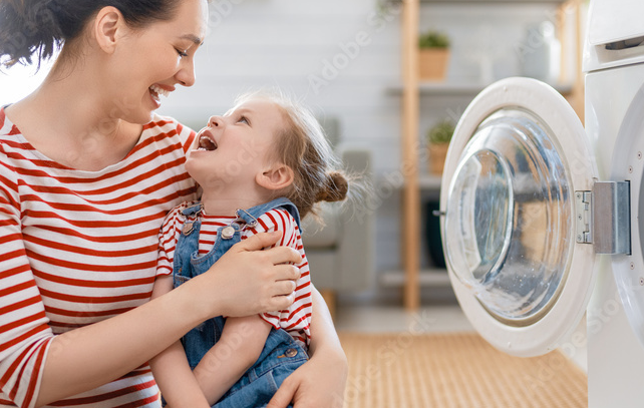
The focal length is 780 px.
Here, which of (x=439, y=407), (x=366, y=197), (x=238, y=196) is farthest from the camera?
(x=366, y=197)

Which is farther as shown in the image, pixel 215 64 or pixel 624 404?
pixel 215 64

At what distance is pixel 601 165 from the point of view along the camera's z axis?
120cm

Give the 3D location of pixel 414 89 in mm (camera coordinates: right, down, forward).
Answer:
(418, -516, 3516)

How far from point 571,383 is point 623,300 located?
1.28 metres

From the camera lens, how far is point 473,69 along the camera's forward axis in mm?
3793

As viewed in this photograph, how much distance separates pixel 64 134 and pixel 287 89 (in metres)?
2.77

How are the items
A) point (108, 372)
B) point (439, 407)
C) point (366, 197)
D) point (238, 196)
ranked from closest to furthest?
point (108, 372) → point (238, 196) → point (439, 407) → point (366, 197)

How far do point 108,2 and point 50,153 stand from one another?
0.71 ft

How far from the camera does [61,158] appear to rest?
1.04m

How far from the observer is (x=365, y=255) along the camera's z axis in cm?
296

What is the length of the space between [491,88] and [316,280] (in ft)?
5.43

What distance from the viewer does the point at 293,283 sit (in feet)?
3.29

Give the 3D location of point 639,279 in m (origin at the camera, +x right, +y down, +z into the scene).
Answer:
(0.46, 0.11, 1.16)

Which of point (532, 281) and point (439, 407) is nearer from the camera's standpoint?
point (532, 281)

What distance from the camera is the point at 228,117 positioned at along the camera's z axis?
1180 mm

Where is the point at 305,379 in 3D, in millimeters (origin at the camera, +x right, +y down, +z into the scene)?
(-21, 220, 985)

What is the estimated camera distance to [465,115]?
1.47 m

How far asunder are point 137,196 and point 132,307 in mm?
153

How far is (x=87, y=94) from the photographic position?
106cm

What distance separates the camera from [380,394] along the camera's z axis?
7.34 feet

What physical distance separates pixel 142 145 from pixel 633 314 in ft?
2.49
